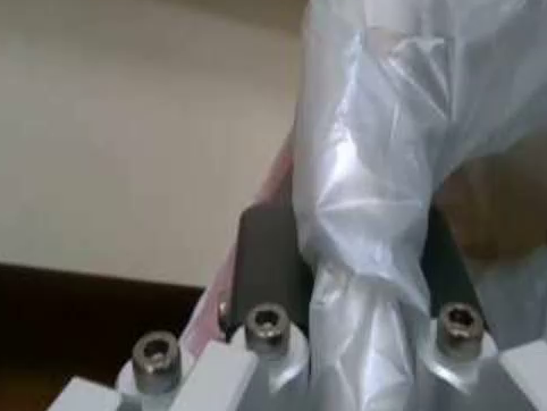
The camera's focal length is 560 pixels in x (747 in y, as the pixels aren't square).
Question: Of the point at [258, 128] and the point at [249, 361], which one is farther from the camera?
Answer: It would be the point at [258, 128].

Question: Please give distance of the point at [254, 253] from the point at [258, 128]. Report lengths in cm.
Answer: The distance is about 19.5 centimeters.

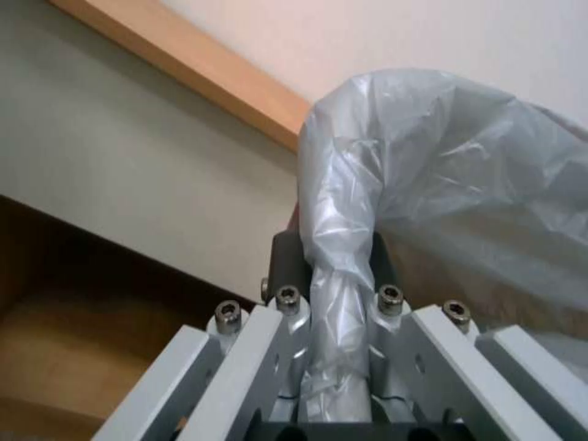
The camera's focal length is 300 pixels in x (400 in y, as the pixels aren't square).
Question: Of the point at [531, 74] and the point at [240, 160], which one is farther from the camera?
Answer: It would be the point at [531, 74].

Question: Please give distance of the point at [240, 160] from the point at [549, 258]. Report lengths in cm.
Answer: The distance is about 23.4 centimeters.

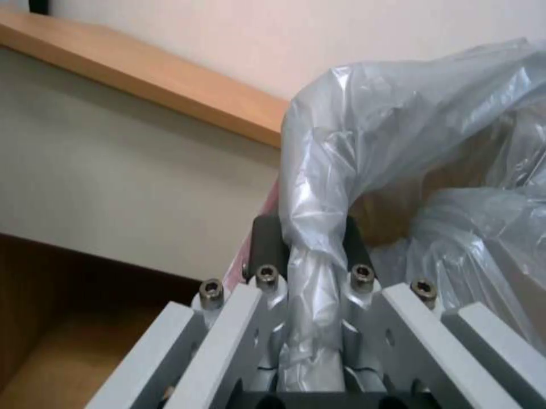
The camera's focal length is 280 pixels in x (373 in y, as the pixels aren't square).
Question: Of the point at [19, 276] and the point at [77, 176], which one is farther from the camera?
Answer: It would be the point at [19, 276].

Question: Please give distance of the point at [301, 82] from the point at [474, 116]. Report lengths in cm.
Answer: The distance is about 50.6 centimeters.

